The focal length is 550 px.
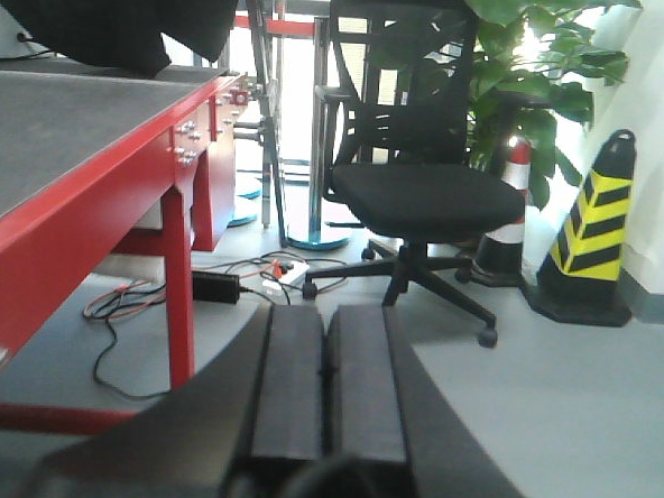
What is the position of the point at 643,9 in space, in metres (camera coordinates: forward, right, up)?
(1.904, 1.065, 0.821)

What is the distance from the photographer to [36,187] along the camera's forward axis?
0.54 m

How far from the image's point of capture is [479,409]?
1.43m

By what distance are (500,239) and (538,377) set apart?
614 millimetres

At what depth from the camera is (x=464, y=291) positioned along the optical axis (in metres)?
1.99

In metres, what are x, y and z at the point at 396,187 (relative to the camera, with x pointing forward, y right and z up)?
(1.582, 0.184, 0.176)

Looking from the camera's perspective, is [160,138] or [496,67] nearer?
[160,138]

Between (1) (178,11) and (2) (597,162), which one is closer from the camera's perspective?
(1) (178,11)

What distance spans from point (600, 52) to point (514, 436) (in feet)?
4.68

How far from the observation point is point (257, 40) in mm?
1325

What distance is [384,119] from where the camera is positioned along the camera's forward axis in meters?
1.80

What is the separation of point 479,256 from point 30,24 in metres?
1.62

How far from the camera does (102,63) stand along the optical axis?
117.3cm

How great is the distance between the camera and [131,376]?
1.47 metres

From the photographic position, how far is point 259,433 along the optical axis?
78 millimetres

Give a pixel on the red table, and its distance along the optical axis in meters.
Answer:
(70, 193), 0.532 meters

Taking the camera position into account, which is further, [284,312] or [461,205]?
[461,205]

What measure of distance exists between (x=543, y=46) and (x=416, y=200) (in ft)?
3.65
